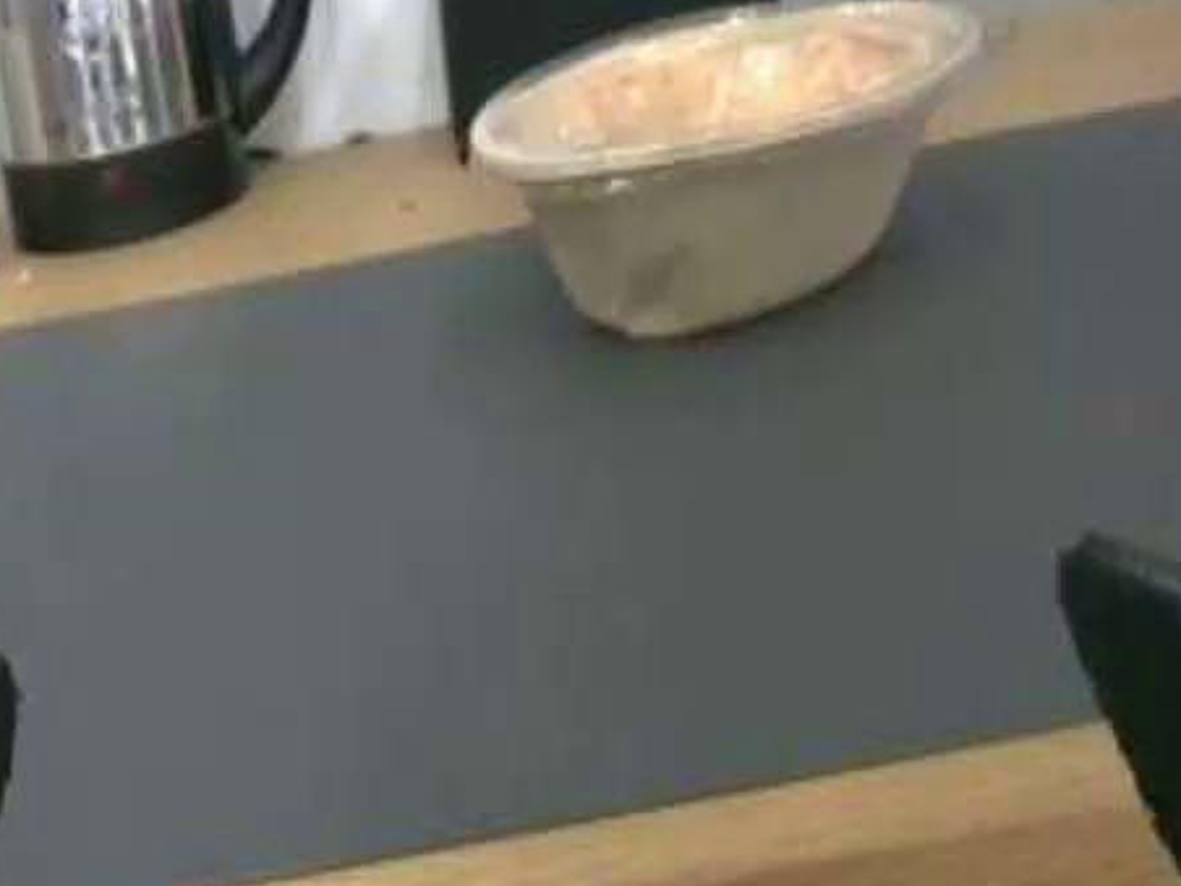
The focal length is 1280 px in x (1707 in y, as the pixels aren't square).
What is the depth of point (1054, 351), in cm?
42.3
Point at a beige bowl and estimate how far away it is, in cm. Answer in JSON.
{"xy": [727, 158], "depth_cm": 42.4}
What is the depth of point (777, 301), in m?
0.48
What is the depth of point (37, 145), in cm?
73.1
